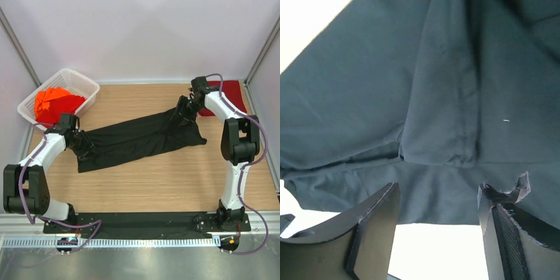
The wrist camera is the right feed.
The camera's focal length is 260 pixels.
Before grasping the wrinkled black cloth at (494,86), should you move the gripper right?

Yep

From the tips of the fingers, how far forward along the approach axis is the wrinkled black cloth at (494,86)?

58 millimeters

